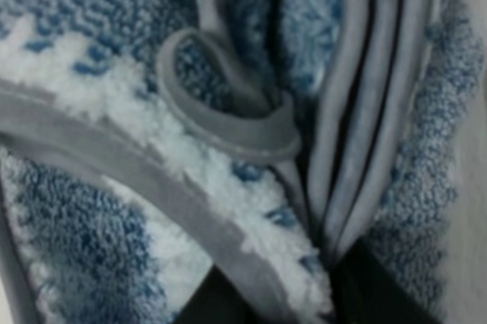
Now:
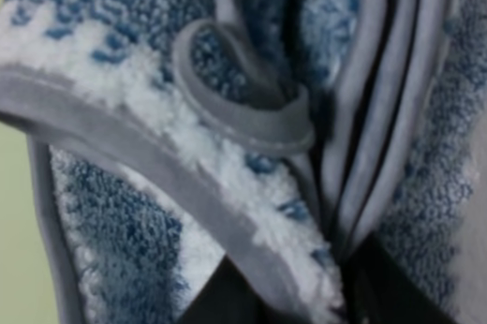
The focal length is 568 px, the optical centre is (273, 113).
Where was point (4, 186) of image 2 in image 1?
out of view
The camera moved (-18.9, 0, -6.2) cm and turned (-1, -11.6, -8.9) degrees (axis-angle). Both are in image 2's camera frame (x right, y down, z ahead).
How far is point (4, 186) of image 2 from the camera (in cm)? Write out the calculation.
Match in image 1: out of view, so can't triangulate
Estimated depth ~ 34.6 cm
